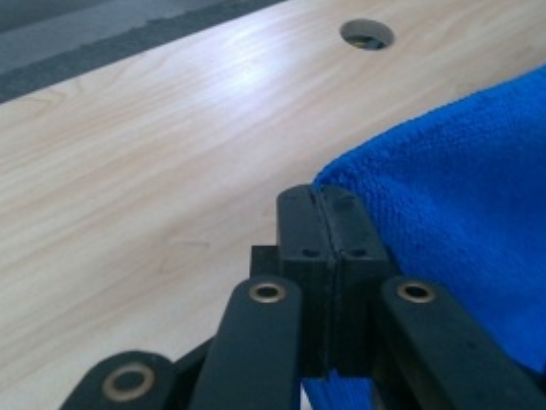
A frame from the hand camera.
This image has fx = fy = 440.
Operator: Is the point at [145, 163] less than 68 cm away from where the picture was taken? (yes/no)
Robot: Yes.
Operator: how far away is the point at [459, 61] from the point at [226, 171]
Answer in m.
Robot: 0.232 m.
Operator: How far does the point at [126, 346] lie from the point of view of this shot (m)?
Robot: 0.219 m.
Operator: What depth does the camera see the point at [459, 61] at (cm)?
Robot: 37.5 cm.
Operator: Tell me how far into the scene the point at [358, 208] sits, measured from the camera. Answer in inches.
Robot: 3.8 in.
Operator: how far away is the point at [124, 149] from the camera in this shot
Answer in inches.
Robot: 11.6 in.
